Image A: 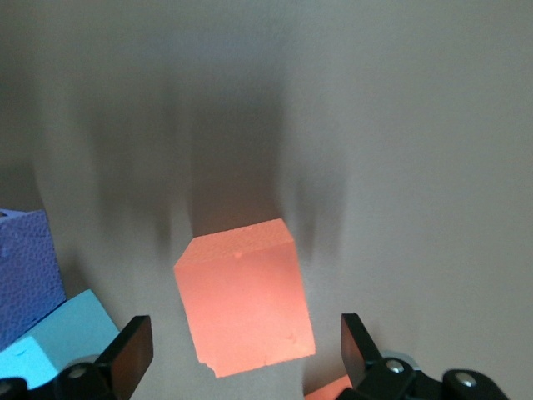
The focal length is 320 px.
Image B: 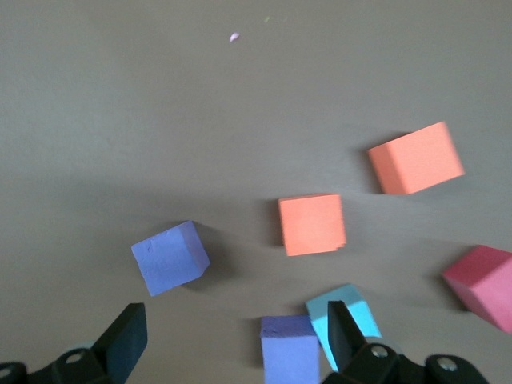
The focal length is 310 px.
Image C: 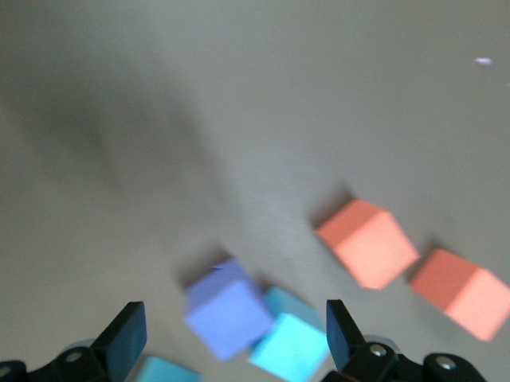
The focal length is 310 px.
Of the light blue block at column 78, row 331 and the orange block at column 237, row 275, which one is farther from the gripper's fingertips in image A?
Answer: The light blue block
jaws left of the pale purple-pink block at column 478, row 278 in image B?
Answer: Yep
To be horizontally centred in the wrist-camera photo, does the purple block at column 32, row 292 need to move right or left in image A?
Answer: Right
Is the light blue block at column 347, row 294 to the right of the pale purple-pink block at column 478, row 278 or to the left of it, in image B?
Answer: Left
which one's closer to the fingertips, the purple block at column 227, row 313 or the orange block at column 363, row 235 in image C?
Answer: The purple block
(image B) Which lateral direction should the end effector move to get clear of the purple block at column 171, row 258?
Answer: Right
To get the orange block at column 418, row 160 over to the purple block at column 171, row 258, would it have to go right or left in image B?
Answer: Left
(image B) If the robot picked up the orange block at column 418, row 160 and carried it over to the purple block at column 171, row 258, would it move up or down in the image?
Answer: Down
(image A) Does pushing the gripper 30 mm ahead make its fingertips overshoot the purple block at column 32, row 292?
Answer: Yep
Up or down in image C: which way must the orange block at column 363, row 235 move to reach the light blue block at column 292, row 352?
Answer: Down
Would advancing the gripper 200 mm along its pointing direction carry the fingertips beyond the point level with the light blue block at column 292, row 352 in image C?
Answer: Yep
